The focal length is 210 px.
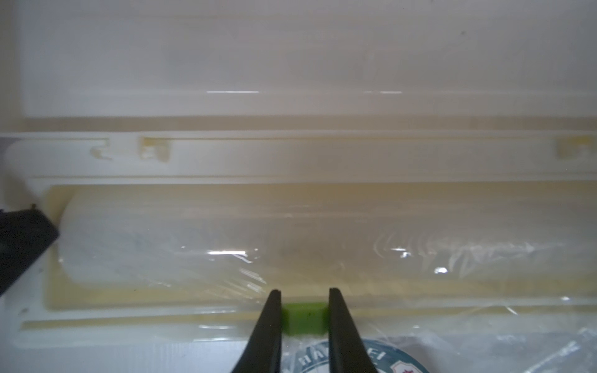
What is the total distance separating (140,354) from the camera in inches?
6.29

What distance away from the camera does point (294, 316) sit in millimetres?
90

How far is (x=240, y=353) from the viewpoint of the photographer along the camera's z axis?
0.555ft

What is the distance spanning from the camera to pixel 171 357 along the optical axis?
0.163m

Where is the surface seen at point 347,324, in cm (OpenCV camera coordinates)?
(1.7, 4.6, 7.3)

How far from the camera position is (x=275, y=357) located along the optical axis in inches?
2.94

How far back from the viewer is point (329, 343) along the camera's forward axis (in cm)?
8.8

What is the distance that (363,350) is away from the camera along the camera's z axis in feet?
0.210

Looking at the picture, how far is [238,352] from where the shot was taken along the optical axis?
0.554ft

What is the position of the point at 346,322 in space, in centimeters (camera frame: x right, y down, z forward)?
(1.7, 4.6, 7.4)

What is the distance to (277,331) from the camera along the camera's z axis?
3.01 inches
